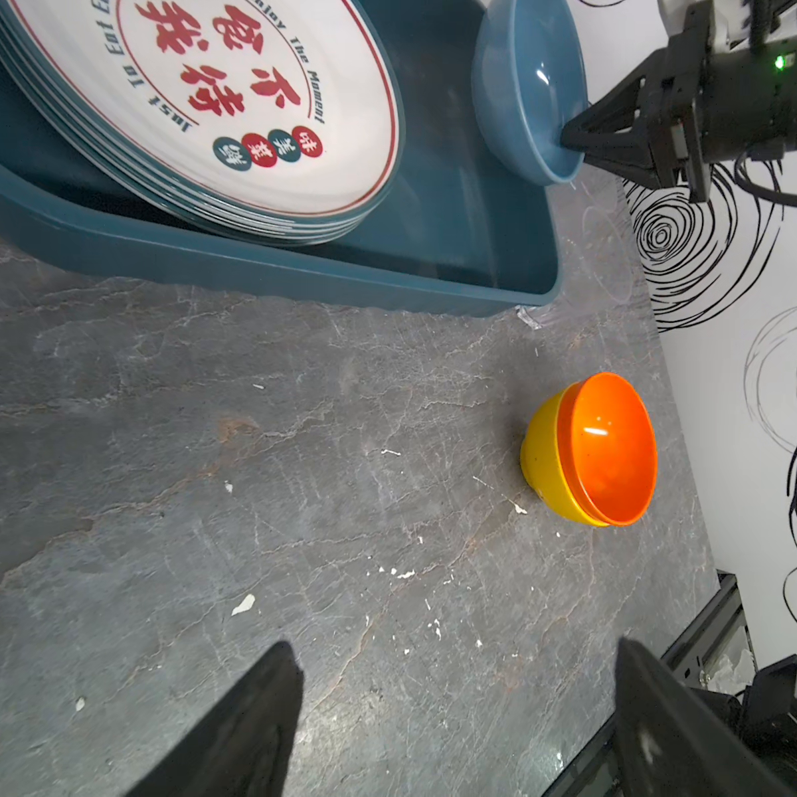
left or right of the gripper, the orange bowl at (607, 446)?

Right.

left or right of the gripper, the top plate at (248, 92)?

Left.

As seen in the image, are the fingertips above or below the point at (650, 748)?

Above.

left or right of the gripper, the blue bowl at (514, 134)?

Right.

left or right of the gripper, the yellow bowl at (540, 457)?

Right.

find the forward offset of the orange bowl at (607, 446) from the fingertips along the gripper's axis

About 27.2 cm.

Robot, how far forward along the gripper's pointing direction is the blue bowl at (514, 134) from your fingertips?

About 26.7 cm.

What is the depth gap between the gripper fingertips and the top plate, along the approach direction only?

About 23.3 cm.

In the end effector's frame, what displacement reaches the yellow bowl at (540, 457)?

6.7 cm right, 10.2 cm down, 23.1 cm forward.

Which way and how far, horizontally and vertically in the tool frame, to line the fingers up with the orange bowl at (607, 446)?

13.4 cm right, 11.8 cm down.

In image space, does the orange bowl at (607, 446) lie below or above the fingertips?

Above.

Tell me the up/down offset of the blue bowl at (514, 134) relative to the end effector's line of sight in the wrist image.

10.5 cm up.

